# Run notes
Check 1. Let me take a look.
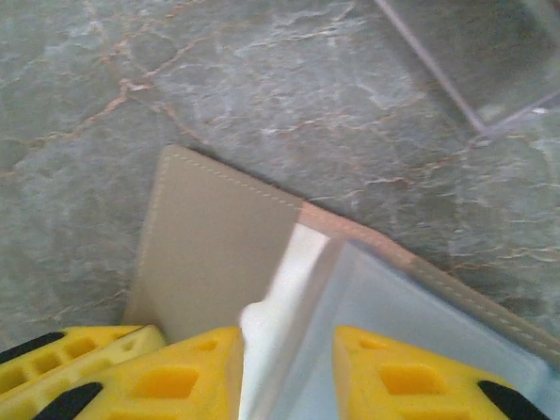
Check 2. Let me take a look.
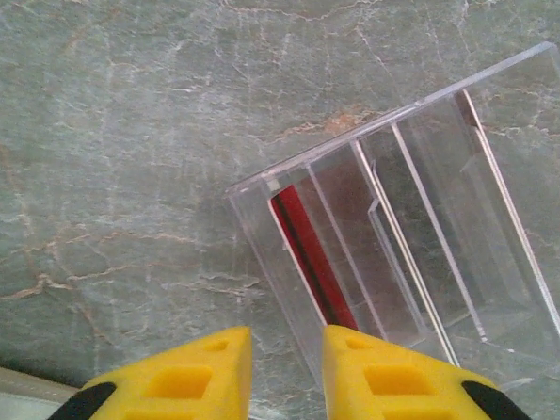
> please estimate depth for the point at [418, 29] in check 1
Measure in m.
0.111 m
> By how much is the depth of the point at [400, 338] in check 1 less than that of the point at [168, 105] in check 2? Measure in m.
0.036 m
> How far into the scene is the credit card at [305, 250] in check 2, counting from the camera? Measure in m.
0.171 m
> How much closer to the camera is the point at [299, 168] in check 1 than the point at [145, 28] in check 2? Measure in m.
0.030 m
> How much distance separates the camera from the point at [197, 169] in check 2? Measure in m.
0.167 m
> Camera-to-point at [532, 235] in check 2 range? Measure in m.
0.180 m
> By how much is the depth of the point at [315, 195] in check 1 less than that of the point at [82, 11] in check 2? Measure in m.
0.029 m
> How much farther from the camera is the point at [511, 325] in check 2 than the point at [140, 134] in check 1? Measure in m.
0.028 m
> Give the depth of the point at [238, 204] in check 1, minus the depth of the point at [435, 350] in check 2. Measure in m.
-0.036 m
